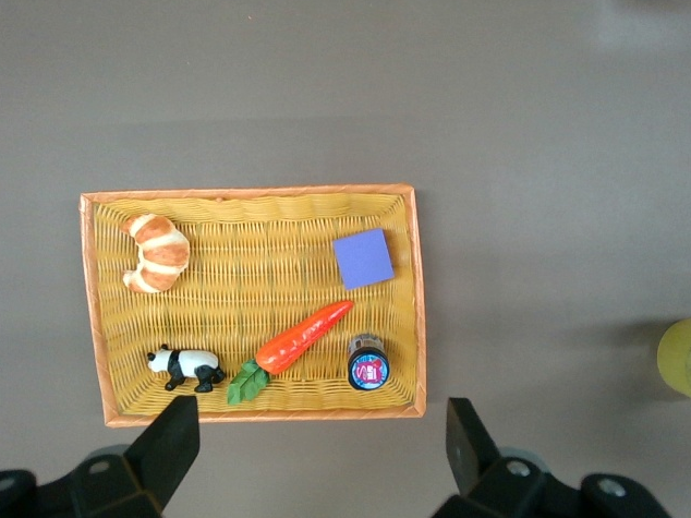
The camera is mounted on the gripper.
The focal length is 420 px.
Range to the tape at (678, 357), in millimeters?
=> 547 millimeters.
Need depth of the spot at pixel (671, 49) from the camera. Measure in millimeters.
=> 554 millimeters.
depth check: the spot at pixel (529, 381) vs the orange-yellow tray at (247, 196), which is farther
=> The spot at pixel (529, 381).
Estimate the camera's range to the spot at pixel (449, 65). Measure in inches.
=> 21.7 inches.
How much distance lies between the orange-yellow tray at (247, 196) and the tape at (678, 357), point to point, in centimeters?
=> 59.2 centimeters.
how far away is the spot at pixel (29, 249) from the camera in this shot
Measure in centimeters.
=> 55.7 centimeters.
